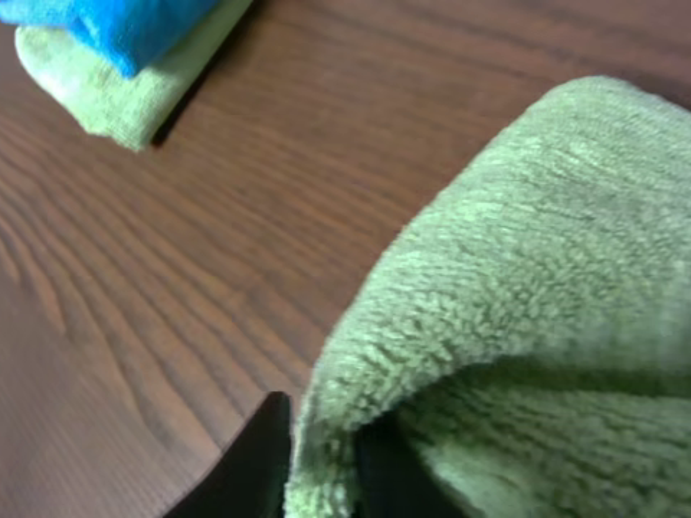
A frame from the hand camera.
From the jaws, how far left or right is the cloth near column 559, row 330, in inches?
right by 2.2

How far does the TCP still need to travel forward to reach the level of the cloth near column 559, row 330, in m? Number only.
0.019

